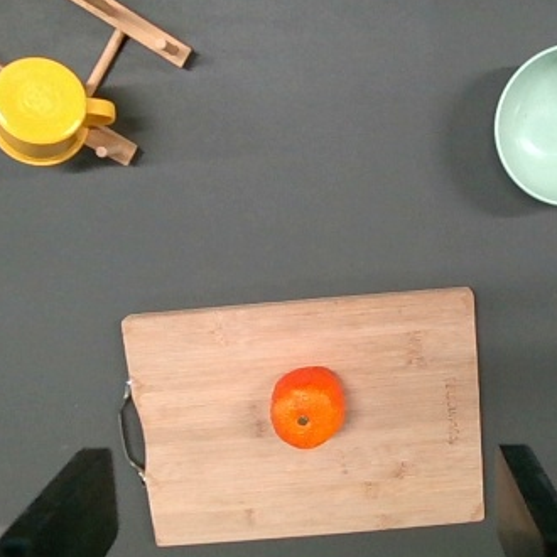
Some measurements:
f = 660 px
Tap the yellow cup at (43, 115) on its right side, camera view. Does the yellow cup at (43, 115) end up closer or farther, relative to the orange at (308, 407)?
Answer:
Farther
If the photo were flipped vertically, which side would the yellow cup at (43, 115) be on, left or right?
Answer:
Left
